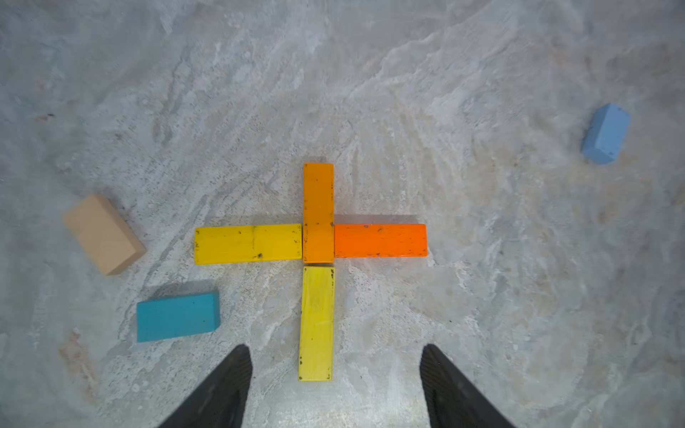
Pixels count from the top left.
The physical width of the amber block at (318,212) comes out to 2.7 centimetres.
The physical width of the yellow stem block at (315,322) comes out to 2.8 centimetres.
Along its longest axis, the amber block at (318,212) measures 8.5 centimetres.
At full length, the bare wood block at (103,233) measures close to 6.2 centimetres.
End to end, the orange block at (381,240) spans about 8.7 centimetres.
